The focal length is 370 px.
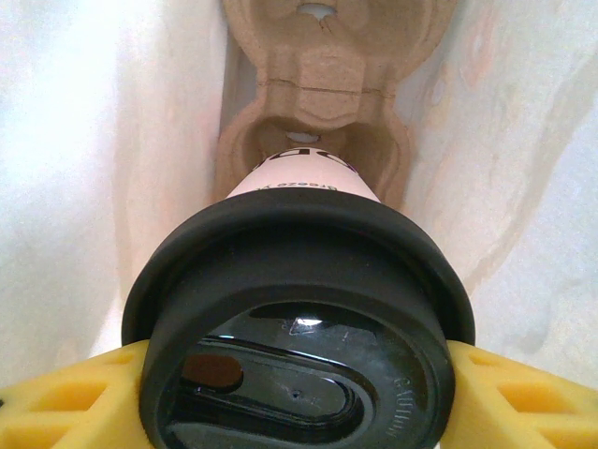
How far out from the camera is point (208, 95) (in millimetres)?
212

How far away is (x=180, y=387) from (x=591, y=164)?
248mm

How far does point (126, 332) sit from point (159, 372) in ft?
0.081

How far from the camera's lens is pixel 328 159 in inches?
5.39

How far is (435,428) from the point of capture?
8.2cm

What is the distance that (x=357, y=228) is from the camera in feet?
0.255

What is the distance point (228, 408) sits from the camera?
85 mm

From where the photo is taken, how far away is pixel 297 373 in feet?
0.265

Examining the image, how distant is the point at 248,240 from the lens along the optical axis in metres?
0.077

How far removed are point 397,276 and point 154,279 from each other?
5.3cm

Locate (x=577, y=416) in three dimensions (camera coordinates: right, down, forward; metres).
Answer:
(0.046, 0.032, 0.061)

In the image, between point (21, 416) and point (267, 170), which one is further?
point (267, 170)

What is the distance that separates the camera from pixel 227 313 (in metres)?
0.067

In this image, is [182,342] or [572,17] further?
[572,17]

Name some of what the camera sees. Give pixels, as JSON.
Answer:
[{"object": "pulp carrier", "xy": [322, 102]}]

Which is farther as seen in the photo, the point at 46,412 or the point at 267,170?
the point at 267,170

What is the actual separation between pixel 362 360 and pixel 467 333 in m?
0.031

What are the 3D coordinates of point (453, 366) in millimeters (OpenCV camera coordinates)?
(33, 30, 78)
